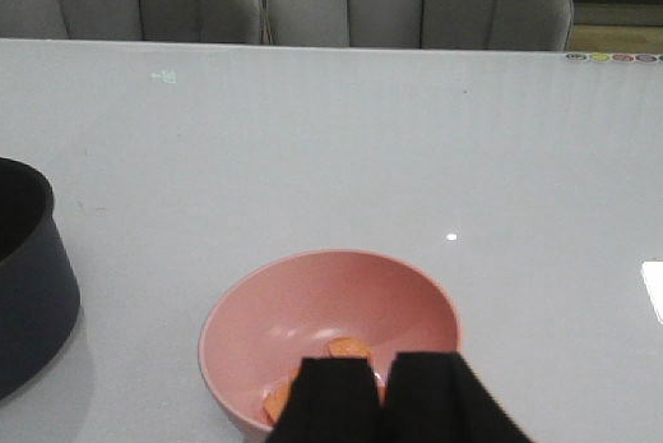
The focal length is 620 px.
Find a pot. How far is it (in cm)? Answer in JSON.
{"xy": [1, 286], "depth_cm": 33.5}
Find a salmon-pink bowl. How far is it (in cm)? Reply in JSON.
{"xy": [334, 310], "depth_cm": 39.4}
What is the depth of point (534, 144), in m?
0.61
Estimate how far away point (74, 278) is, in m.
0.42
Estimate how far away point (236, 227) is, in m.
0.51
